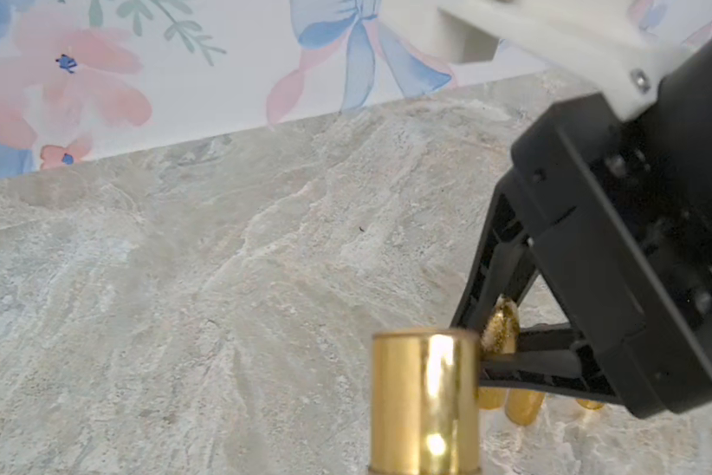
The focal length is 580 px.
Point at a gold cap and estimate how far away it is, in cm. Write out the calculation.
Pixel: (423, 419)
Edge pixels: (371, 403), (476, 403)
Size in the image = 476 − 371 = 105 px
Actual size ≈ 1.5 cm
Distance = focal length × actual size ÷ size in the image = 580 × 1.5 ÷ 105 = 8.3 cm
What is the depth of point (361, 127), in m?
0.502
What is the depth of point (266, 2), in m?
0.458
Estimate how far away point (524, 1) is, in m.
0.150
